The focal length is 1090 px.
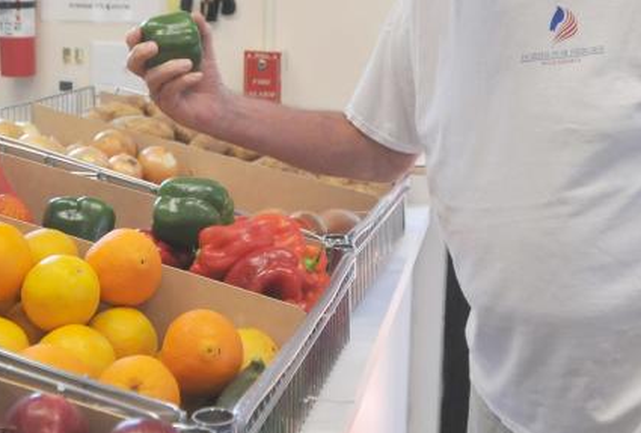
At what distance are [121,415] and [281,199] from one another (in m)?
1.28

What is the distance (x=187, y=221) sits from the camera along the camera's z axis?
1.73m

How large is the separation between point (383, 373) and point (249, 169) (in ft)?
1.72

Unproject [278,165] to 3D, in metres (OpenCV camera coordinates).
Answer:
(-0.10, -0.12, 2.49)

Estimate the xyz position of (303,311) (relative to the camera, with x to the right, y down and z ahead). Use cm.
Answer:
(-2, 13, 149)

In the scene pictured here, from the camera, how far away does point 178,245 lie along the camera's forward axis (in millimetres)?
1749

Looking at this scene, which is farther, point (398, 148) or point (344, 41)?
point (344, 41)

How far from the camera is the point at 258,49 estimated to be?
283cm

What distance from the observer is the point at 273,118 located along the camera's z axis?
1831 mm

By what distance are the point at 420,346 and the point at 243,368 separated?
1.59 m

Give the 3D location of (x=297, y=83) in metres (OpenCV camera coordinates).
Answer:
(-0.06, -0.35, 2.84)

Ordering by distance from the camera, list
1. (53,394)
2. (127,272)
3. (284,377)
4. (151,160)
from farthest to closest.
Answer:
(151,160) → (127,272) → (284,377) → (53,394)

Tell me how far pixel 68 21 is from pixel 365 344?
1.64m

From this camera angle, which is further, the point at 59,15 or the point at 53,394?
the point at 59,15

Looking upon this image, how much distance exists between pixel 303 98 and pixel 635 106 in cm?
147

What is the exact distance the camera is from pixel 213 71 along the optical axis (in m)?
1.79

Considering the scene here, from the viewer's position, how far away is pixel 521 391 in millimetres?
1678

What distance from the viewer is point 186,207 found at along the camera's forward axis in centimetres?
174

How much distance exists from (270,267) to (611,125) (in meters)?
0.52

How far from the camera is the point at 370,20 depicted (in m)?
2.76

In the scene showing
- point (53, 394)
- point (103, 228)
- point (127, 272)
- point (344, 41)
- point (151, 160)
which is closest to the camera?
point (53, 394)

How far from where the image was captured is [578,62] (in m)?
1.48

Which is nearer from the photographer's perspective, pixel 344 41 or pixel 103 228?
pixel 103 228
